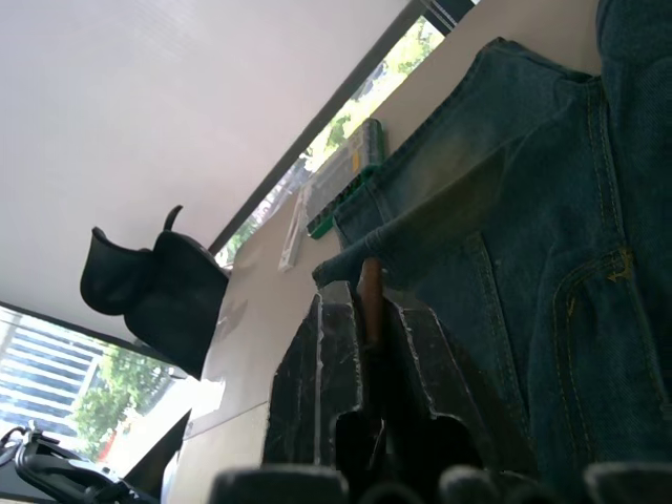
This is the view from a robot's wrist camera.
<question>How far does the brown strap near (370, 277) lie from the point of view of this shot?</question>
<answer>8.7 cm.</answer>
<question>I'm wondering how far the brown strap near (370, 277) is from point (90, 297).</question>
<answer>110.0 cm.</answer>
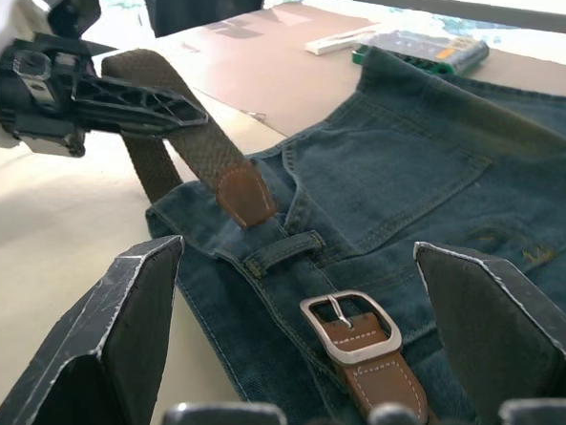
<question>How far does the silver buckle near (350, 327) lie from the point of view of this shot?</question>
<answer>18.5 cm.</answer>
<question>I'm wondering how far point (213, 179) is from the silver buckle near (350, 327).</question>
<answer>11.2 cm.</answer>
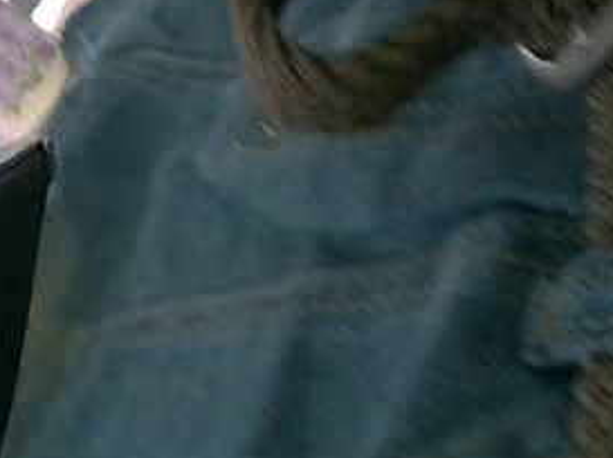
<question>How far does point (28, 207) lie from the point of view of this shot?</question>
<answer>8.7 cm.</answer>
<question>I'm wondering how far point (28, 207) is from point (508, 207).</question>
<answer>8.3 cm.</answer>
